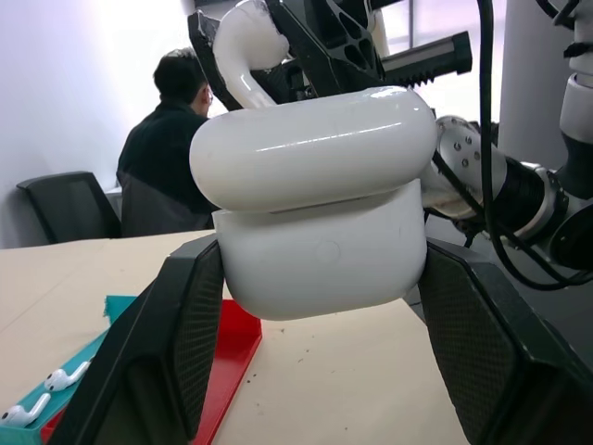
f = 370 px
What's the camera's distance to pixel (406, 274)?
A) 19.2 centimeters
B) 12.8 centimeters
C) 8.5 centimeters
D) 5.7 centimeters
C)
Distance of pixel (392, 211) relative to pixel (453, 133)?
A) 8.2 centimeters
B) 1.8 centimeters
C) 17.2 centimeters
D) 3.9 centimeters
C)
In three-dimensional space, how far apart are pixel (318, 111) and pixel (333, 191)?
1.7 centimeters
